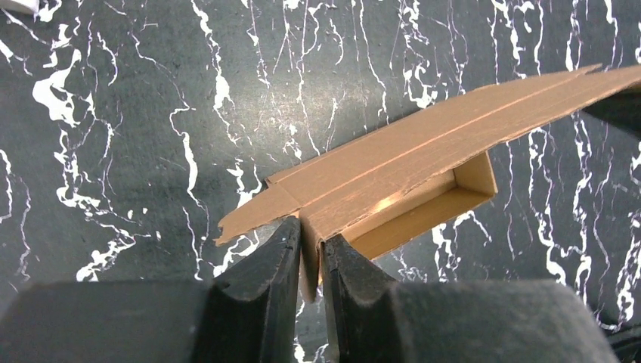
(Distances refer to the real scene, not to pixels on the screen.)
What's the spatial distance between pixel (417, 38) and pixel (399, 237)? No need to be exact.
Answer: It's about 190 mm.
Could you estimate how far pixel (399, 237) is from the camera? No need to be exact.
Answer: 283 mm, roughly.
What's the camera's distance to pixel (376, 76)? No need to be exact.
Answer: Somewhere near 306 mm.
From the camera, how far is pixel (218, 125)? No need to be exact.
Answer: 279 mm, roughly.
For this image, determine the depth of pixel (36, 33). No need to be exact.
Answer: Around 243 mm.
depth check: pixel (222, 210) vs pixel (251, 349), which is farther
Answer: That would be pixel (222, 210).
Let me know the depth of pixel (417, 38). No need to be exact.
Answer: 312 mm from the camera.
